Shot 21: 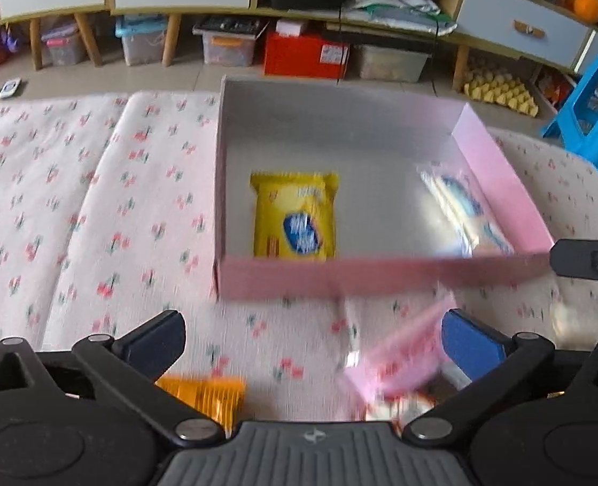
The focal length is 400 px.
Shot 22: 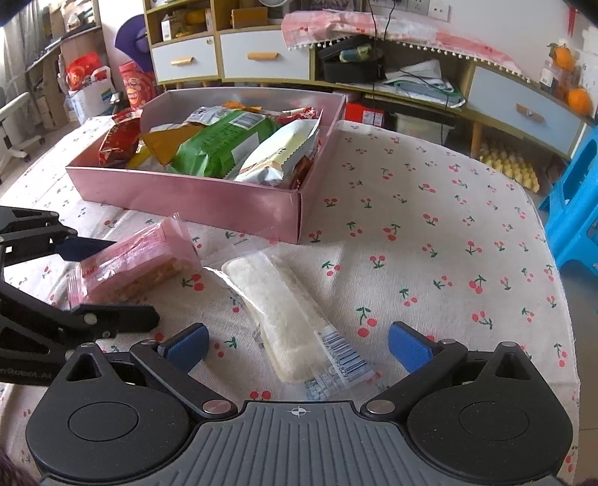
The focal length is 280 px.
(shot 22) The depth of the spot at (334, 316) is 6.2 inches.
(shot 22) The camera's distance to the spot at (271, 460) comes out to 1.6 inches.
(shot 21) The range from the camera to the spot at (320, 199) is 10.8 inches.
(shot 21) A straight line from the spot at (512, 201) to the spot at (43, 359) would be 13.6 inches long.
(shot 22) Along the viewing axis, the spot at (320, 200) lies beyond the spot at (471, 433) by 7.2 inches.
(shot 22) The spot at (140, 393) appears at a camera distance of 2.1 inches.
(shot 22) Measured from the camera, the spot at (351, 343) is 5.8 inches away.
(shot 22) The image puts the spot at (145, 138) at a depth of 8.1 inches.
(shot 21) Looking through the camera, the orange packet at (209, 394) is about 7.8 inches away.
